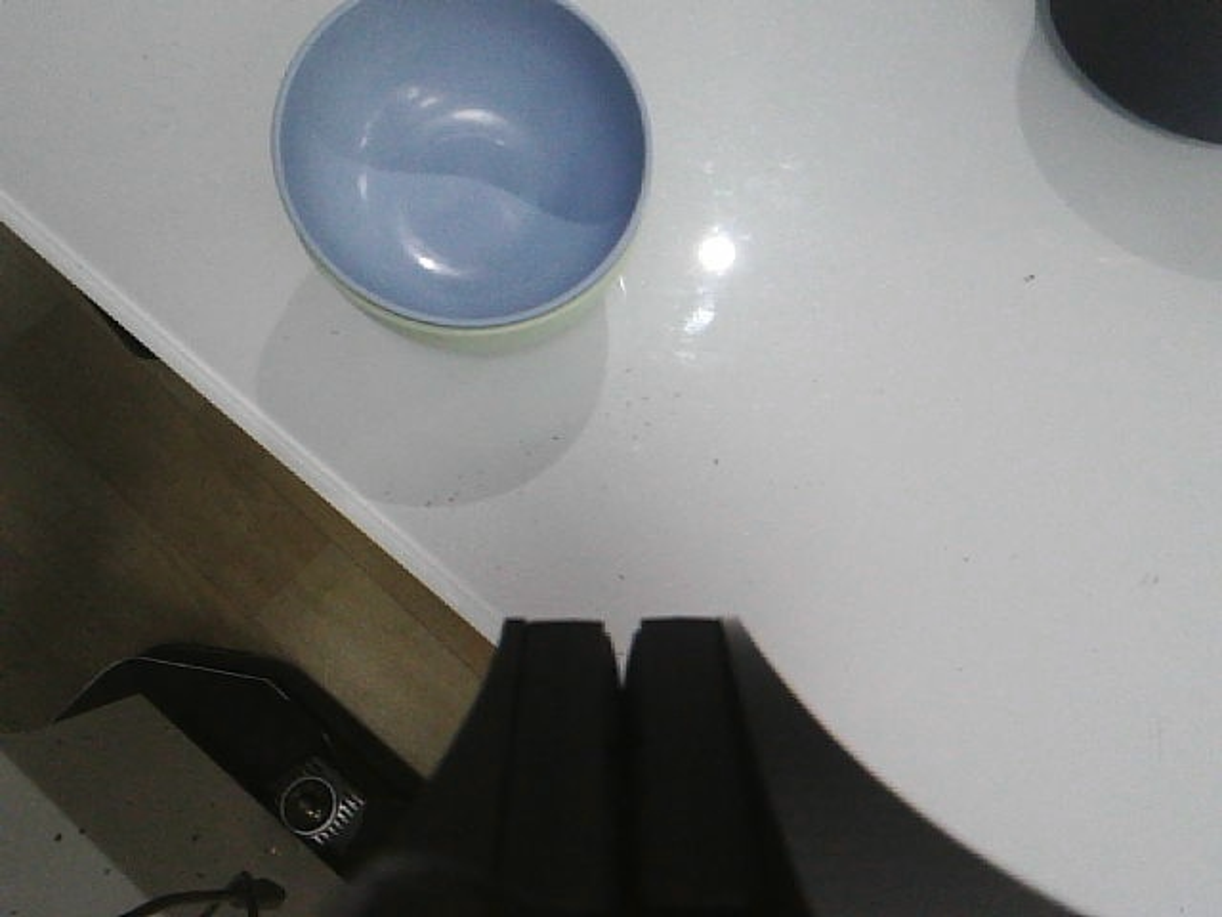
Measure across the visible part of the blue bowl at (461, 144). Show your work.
Real size ≈ 13.2 cm
Opposite edges: (273, 165), (646, 165)
Apparent size = 646 - 273 = 373 px
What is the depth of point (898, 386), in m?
0.396
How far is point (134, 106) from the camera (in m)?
0.423
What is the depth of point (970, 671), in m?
0.357
